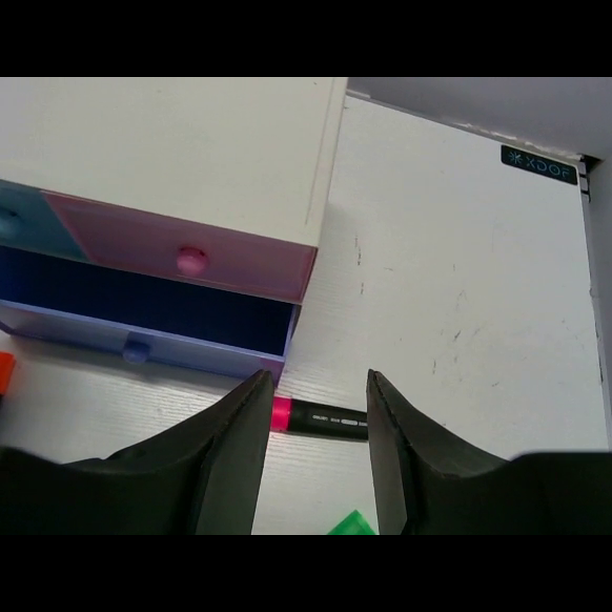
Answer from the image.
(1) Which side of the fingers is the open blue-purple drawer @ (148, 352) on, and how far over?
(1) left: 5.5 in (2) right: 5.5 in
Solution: (1)
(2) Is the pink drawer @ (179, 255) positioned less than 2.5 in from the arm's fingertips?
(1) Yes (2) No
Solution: (2)
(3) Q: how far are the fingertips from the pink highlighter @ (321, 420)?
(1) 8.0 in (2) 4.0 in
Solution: (1)
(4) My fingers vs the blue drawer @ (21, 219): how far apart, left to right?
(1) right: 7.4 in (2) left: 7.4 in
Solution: (2)
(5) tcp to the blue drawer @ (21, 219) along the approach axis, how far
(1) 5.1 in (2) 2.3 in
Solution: (1)
